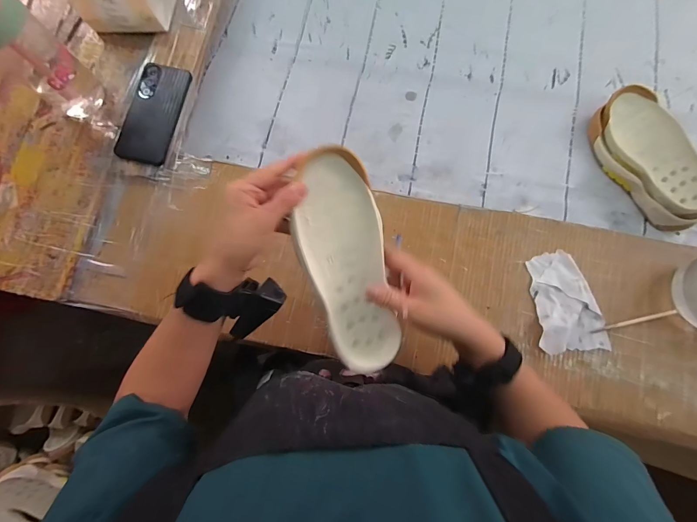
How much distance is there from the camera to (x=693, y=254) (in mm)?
471

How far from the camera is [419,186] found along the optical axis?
544 mm

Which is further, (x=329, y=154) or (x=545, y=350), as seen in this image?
(x=545, y=350)

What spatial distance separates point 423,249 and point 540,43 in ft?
1.439

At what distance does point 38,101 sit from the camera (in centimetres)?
55.7

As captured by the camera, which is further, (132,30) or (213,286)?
(132,30)

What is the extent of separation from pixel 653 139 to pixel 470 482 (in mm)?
588

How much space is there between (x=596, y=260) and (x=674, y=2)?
20.61 inches

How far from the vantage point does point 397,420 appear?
237 mm

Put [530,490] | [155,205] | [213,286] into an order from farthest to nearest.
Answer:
[155,205]
[213,286]
[530,490]

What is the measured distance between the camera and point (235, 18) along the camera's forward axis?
63.2 cm

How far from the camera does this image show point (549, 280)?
1.538 feet

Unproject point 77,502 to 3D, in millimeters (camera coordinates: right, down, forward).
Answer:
(-186, 166, 226)

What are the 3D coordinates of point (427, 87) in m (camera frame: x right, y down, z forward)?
(0.139, -0.306, 0.580)

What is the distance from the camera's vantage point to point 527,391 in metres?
0.313

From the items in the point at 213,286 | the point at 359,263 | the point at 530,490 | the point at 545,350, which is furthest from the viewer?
the point at 545,350

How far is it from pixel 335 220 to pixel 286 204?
57 millimetres

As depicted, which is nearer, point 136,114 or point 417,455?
point 417,455

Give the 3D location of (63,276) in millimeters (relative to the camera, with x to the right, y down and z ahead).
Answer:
(-434, 24, 502)

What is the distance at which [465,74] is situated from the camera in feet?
1.905

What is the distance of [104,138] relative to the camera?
0.539m

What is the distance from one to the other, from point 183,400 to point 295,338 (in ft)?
0.546

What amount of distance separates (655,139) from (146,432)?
0.751 meters
